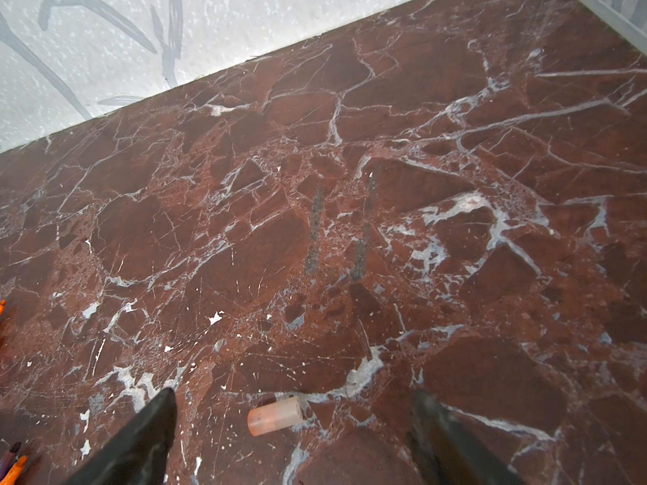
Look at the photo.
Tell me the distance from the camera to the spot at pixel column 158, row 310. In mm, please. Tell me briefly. 250 mm from the camera.
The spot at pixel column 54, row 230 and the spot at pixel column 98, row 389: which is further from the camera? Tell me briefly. Farther: the spot at pixel column 54, row 230
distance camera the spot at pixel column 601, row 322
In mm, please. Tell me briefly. Roughly 191 mm from the viewpoint.
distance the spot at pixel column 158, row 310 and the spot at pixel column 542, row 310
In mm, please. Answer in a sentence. My estimate is 310 mm.
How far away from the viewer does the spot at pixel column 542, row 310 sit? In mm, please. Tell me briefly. Around 199 mm.
